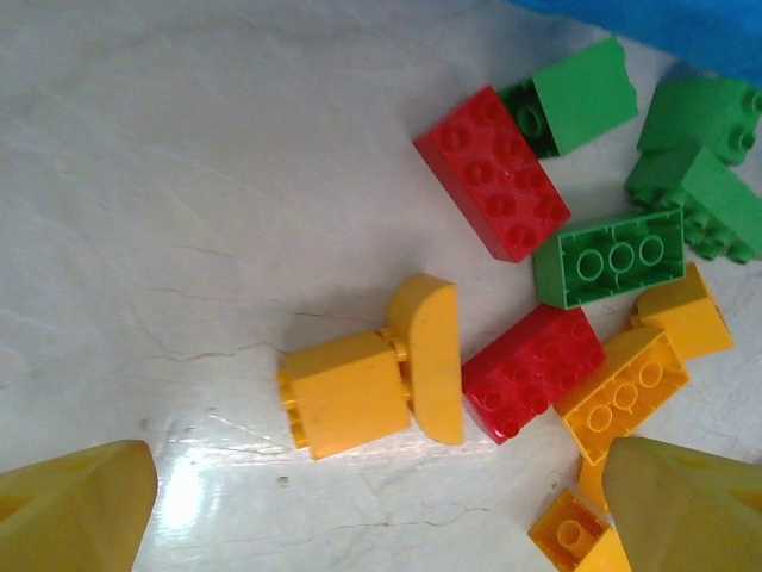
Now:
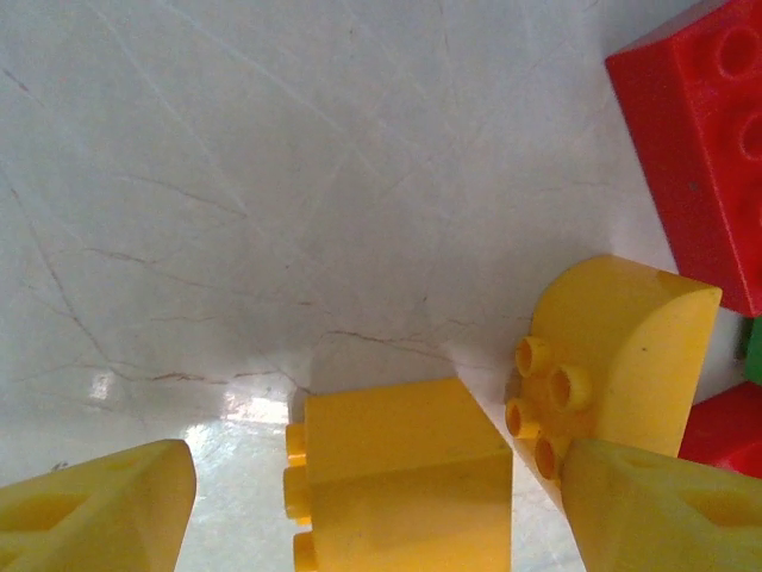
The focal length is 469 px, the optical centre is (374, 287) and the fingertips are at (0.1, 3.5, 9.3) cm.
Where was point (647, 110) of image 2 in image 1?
[437, 166]
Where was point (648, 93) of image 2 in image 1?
[434, 158]
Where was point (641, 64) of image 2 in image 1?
[426, 145]
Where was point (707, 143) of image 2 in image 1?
[464, 180]
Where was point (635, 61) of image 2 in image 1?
[423, 143]
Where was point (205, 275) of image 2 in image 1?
[214, 293]
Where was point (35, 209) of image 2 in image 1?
[118, 272]
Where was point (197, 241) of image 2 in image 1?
[207, 275]
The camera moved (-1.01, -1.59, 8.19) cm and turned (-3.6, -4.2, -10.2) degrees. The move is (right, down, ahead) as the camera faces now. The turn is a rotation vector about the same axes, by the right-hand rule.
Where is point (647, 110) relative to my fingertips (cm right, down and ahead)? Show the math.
In image 1: (437, 166)
Lens distortion: small
Corrected for the turn = (437, 166) rotated by (3.6, 4.2, 10.2) degrees = (498, 149)
Shift in x = 498 - 647 = -149 px
Pixels from centre = 498 - 374 = 124 px
Depth = (focal length * move right - pixels from centre * move ahead) / shift = (469 * (-1.01) - 124 * 8.19) / (-149) = (-473.69 - 1015.56) / (-149) = -1489.25 / (-149) = 10.0 cm
Right of the camera = (x - centre x) * depth / focal length = (647 - 374) * 10.0 / 469 = 5.8 cm
Down from the camera = (y - centre y) * depth / focal length = (110 - 287) * 10.0 / 469 = -3.8 cm
Offset = (right, down, depth) - fingertips = (5.8, -3.8, 10.0) - (0.1, 3.5, 9.3) = (5.7, -7.3, 0.7) cm
Between the fingers? no
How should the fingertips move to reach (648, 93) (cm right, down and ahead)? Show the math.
In image 1: (434, 158)
Lens distortion: small
Corrected for the turn = (434, 158) rotated by (3.6, 4.2, 10.2) degrees = (496, 140)
Shift in x = 496 - 648 = -152 px
Pixels from centre = 496 - 374 = 122 px
Depth = (focal length * move right - pixels from centre * move ahead) / shift = (469 * (-1.01) - 122 * 8.19) / (-152) = (-473.69 - 999.18) / (-152) = -1472.87 / (-152) = 9.7 cm
Right of the camera = (x - centre x) * depth / focal length = (648 - 374) * 9.7 / 469 = 5.7 cm
Down from the camera = (y - centre y) * depth / focal length = (93 - 287) * 9.7 / 469 = -4.0 cm
Offset = (right, down, depth) - fingertips = (5.7, -4.0, 9.7) - (0.1, 3.5, 9.3) = (5.6, -7.5, 0.4) cm
Between the fingers? no
